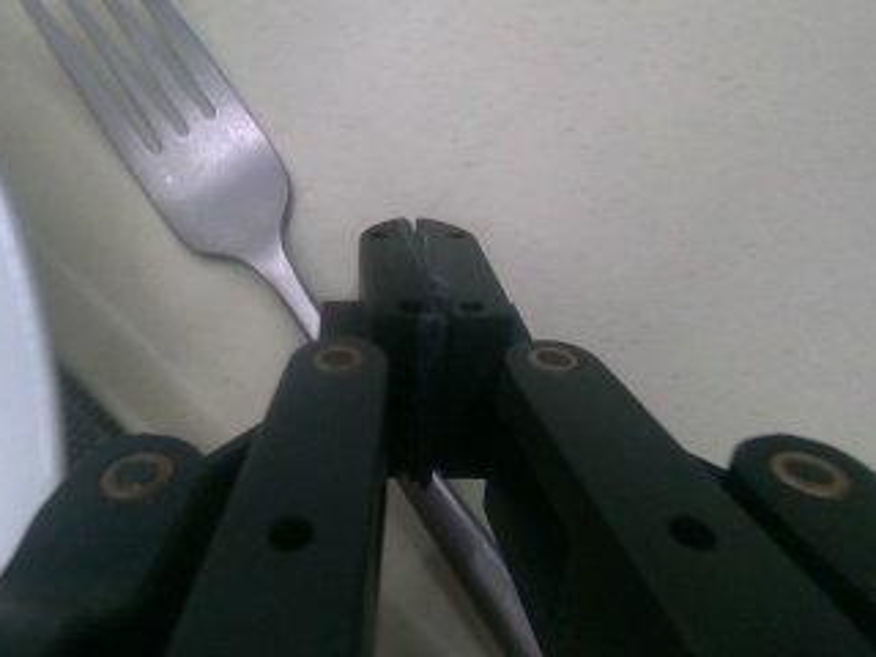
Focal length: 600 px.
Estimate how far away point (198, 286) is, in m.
0.11
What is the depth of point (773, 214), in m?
0.11
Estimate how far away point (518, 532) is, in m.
0.08
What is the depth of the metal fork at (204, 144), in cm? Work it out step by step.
Actual size: about 2.3 cm
Edge pixels: (143, 186), (250, 115)
Apparent size = sqrt((250 - 143)^2 + (186 - 115)^2) = 128 px
Depth = focal length * actual size / apparent size = 600 * 2.3 / 128 = 10.8 cm
